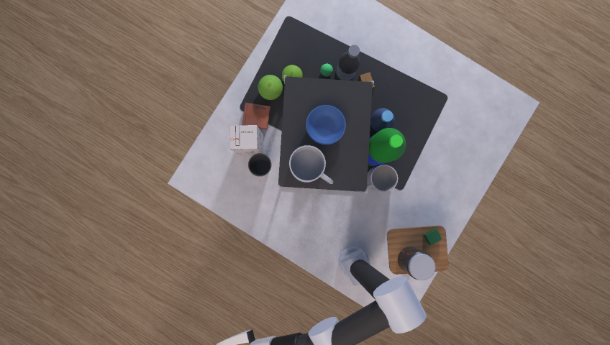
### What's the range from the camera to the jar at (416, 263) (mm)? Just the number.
1057

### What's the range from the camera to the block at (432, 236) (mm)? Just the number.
1159

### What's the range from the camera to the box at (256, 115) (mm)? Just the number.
1274

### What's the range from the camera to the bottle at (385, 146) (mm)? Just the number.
1027

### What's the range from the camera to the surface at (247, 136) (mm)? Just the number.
1088

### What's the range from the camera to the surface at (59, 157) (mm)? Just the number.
1960

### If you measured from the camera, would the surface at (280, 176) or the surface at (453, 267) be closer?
surface at (280, 176)

